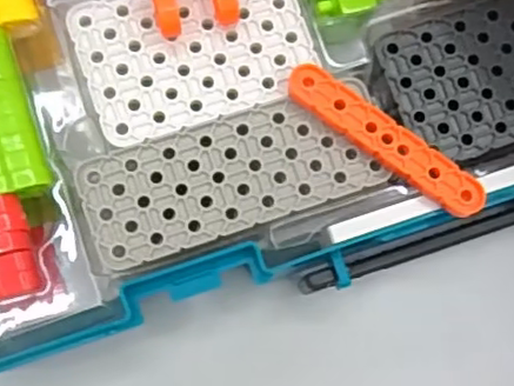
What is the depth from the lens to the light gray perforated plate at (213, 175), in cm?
23.3
